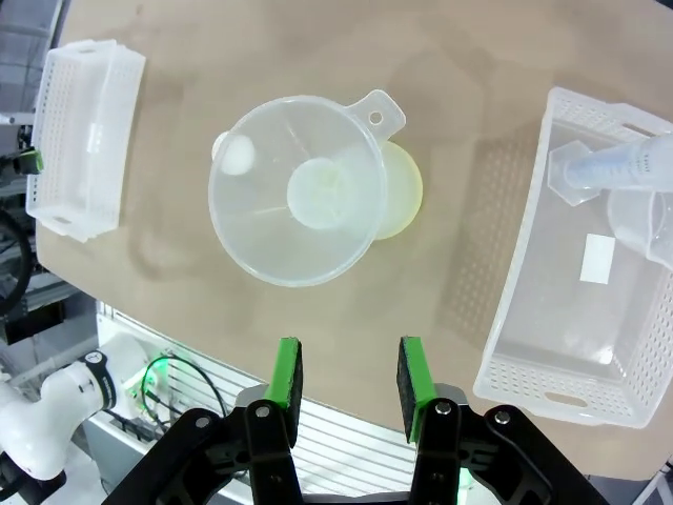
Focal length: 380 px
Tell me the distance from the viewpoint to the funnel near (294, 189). Close to 24.7 centimeters.
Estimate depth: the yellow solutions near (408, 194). Looks like 36.0 centimeters.
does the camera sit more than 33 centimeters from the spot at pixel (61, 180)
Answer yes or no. yes
